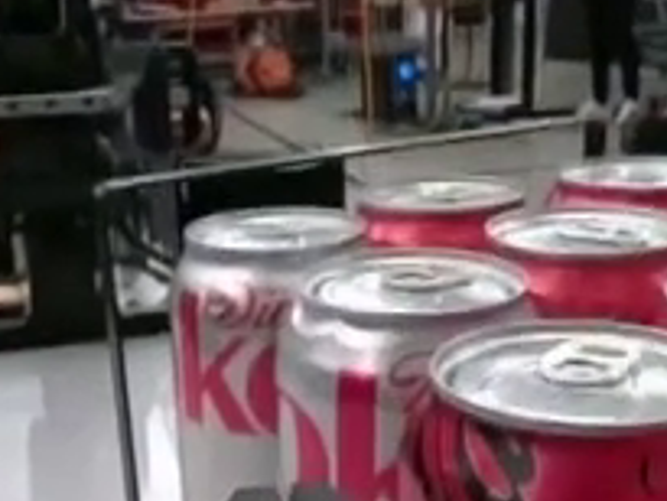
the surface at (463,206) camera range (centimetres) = 34.6
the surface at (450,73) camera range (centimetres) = 531.8
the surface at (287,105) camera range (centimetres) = 530.6
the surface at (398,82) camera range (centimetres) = 521.7
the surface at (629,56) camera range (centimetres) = 531.1
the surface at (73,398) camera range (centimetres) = 63.8
